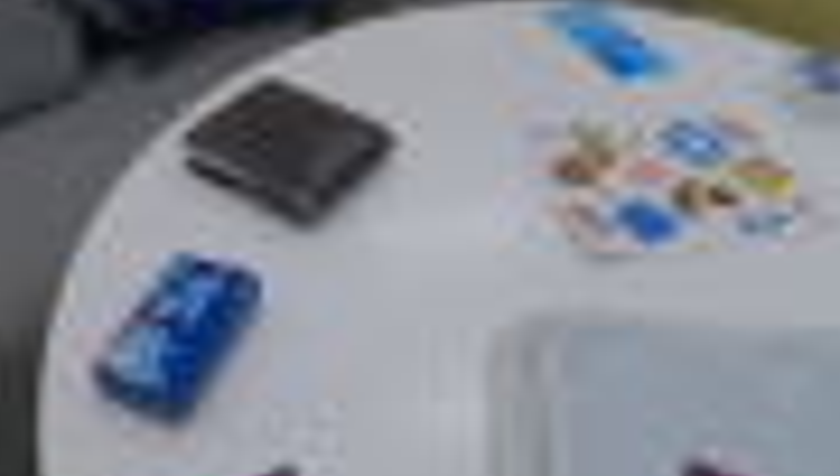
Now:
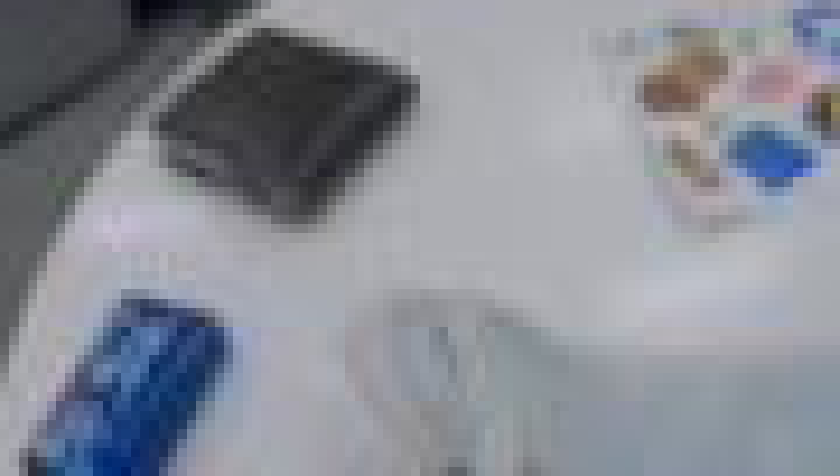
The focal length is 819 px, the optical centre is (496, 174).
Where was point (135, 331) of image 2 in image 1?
[190, 281]
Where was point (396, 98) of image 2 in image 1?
[378, 147]
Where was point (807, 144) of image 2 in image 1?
[671, 217]
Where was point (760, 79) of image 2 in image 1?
[639, 170]
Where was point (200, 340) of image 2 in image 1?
[244, 293]
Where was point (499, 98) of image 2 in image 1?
[449, 159]
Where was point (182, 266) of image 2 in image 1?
[209, 246]
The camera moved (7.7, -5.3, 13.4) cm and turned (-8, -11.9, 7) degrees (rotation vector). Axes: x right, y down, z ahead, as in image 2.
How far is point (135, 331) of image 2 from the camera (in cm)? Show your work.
Match in image 1: (190, 281)
Lens distortion: too large to triangulate
Depth ≈ 30.6 cm
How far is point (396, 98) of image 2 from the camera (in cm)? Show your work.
Match in image 1: (378, 147)
Lens distortion: small
Without the rotation = (378, 147) rotated by (8, 11.9, -7) degrees = (539, 36)
Parallax in x = 539 - 396 = 143 px
Pixels from centre = 539 - 496 = 43 px
Depth = (focal length * move right - pixels from centre * move ahead) / parallax = (819 * 7.7 - 43 * 13.4) / 143 = (6306.3 - 576.2) / 143 = 5730.1 / 143 = 40.1 cm
